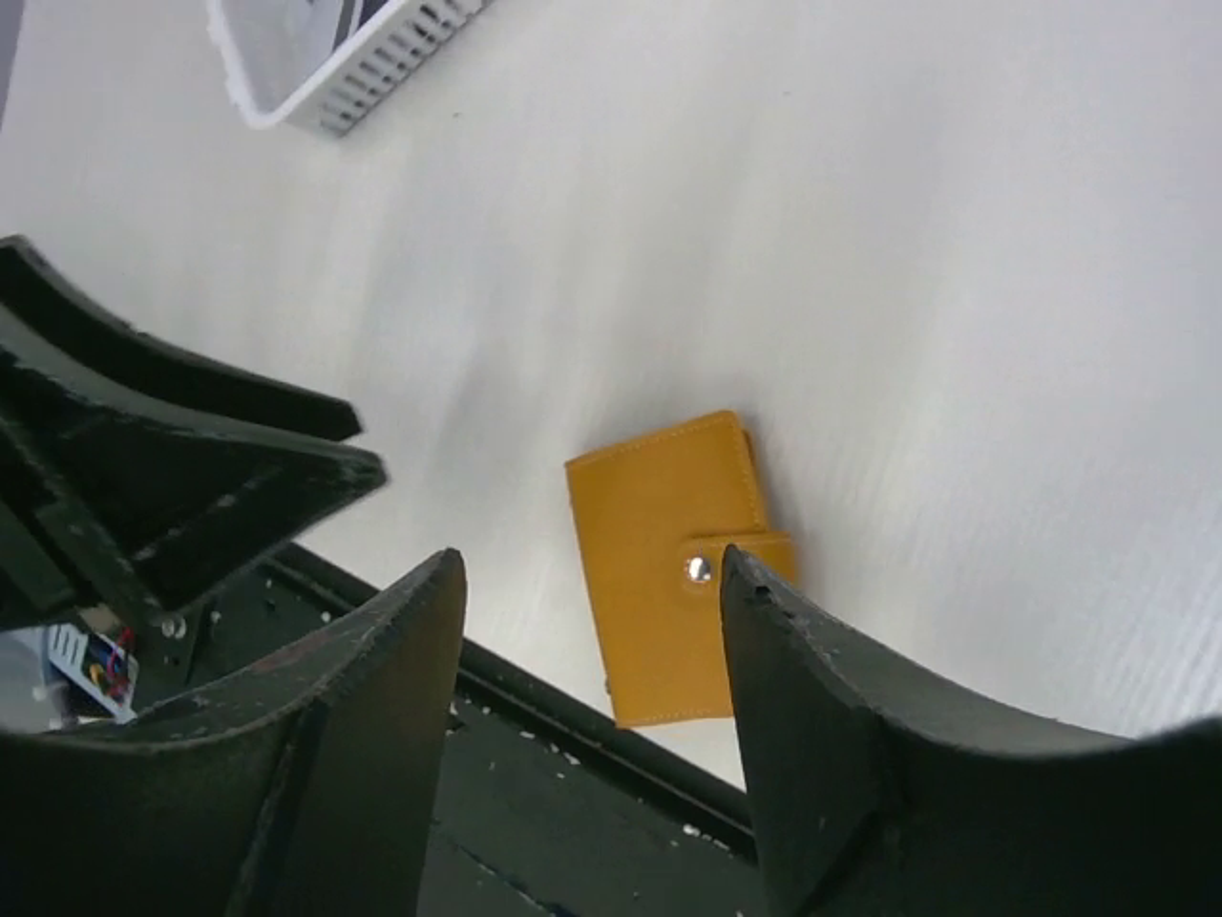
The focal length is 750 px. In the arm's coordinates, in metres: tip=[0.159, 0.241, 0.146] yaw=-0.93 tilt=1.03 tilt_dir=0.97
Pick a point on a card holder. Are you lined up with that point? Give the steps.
Card holder: pixel (663, 497)
Where the gripper would land if lowered straight down: (772, 546)
Error right in the image ≈ -0.036 m
Error up in the image ≈ 0.017 m
Image right, in the arm's axes = (cos(yaw), sin(yaw)) = (cos(-0.93), sin(-0.93)) = (0.598, -0.802)
Image up, in the arm's axes = (-sin(yaw), cos(yaw)) = (0.802, 0.598)
Move = error right * image right + error up * image up = -0.036 * (0.598, -0.802) + 0.017 * (0.802, 0.598) = (-0.008, 0.039) m
Goal = tip + move = (0.159, 0.241) + (-0.008, 0.039) = (0.151, 0.280) m
Distance to move = sqrt((-0.008)^2 + 0.039^2) = 0.040 m
Lined up (within 0.02 m)? 0.040 >= 0.02, so no
